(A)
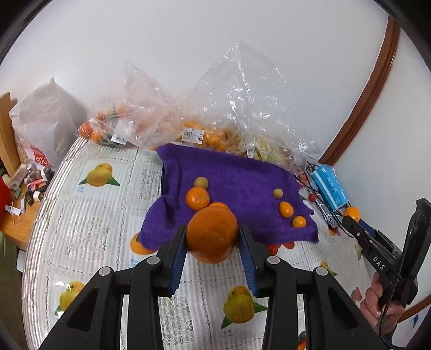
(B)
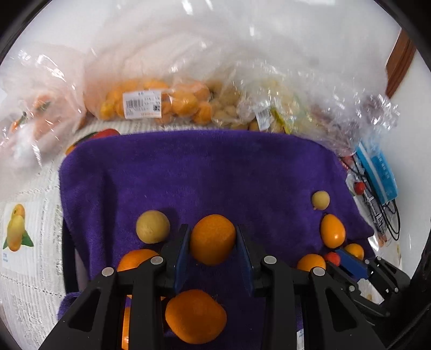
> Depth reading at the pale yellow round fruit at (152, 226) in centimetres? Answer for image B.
11.7
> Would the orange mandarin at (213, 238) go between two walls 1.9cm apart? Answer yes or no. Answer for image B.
No
